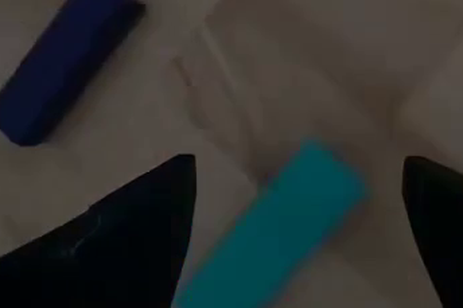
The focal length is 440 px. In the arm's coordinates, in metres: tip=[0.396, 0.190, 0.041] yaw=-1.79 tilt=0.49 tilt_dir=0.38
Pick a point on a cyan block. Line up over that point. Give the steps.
Cyan block: at (279, 226)
Going straight down, the gripper lands at: (325, 154)
Offset right in the image: about -0.015 m
Offset up in the image: about -0.024 m
Image right, in the arm's axes = (cos(yaw), sin(yaw)) = (cos(-1.79), sin(-1.79)) = (-0.217, -0.976)
Image up, in the arm's axes = (-sin(yaw), cos(yaw)) = (0.976, -0.217)
Move = offset right * image right + offset up * image up = -0.015 * (-0.217, -0.976) + (-0.024) * (0.976, -0.217) = (-0.020, 0.020) m
New position = tip + move = (0.396, 0.190) + (-0.020, 0.020) = (0.376, 0.210) m
Distance to move = sqrt((-0.020)^2 + 0.020^2) = 0.028 m
Lined up already (within 0.02 m)? 0.028 >= 0.02, so no
